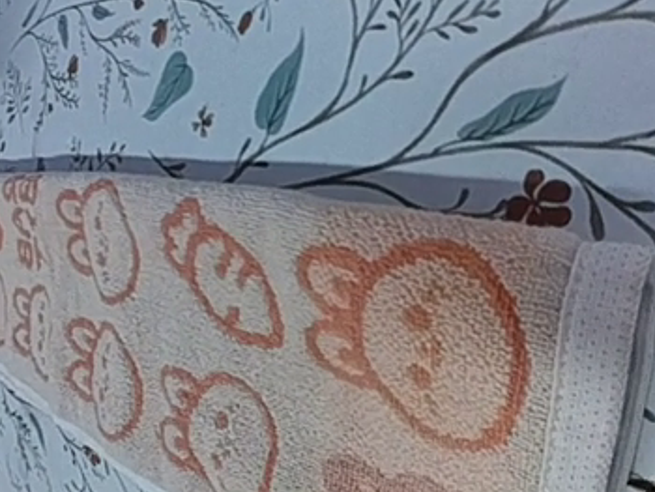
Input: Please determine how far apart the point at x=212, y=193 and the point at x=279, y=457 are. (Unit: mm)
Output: 84
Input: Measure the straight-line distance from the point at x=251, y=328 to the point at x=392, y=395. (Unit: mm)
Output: 58
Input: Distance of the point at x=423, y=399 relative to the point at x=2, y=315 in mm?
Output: 292
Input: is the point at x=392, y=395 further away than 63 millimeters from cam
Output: yes
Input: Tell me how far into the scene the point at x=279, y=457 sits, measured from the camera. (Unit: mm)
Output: 192
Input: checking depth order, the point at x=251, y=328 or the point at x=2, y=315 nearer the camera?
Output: point at x=251, y=328
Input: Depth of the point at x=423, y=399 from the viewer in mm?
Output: 147
